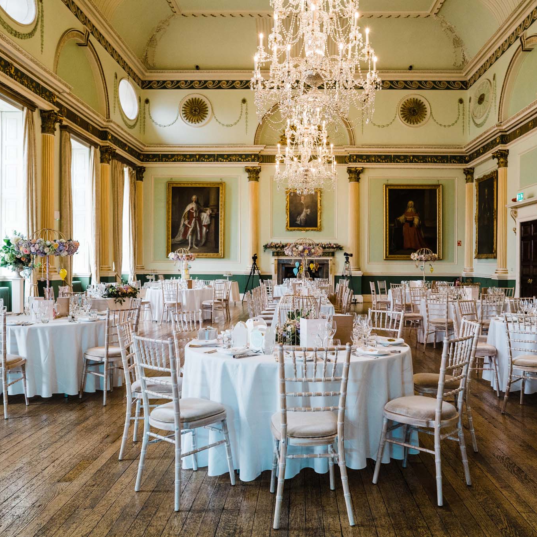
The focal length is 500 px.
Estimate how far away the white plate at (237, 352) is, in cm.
354.6
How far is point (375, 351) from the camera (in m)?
3.541
